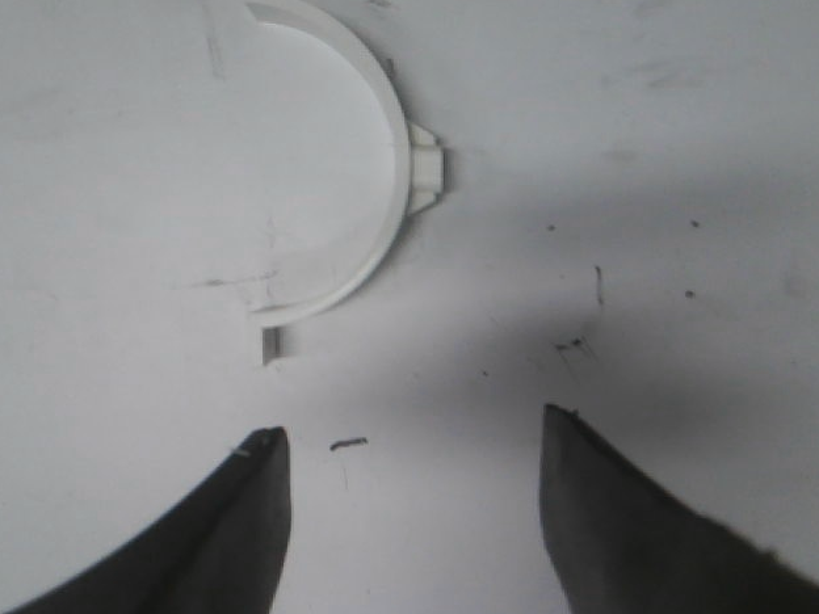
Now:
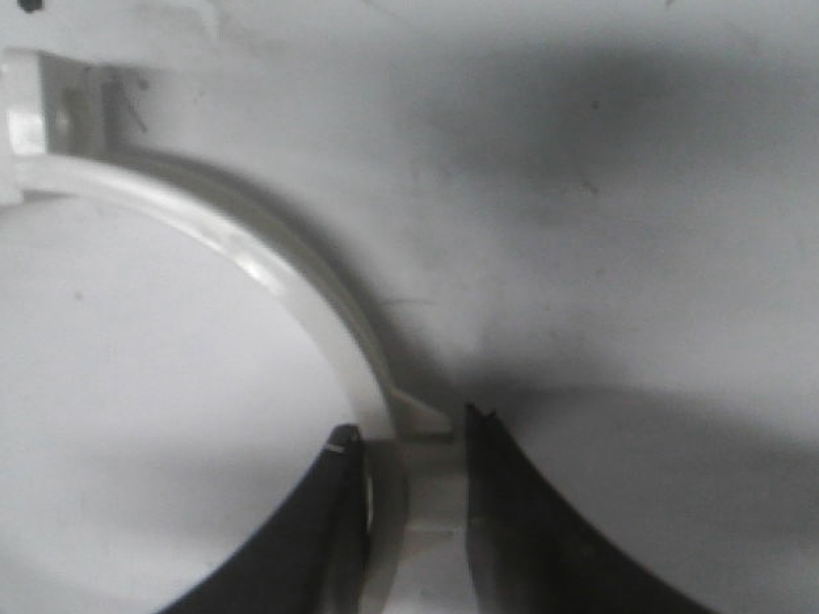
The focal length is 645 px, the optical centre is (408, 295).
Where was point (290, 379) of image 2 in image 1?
out of view
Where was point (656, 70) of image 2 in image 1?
out of view
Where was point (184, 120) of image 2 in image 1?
out of view
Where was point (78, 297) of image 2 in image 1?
out of view
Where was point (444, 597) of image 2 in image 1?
out of view
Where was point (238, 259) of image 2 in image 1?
out of view
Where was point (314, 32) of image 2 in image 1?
out of view
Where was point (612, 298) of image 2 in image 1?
out of view
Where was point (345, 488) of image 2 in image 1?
on the gripper
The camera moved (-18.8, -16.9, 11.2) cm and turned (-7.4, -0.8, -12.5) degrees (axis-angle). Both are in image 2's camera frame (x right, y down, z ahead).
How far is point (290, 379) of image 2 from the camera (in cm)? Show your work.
In image 1: out of view, so can't triangulate
Estimated depth ≈ 13.3 cm
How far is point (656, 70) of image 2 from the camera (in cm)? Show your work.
In image 1: out of view, so can't triangulate
Estimated depth ≈ 11.9 cm
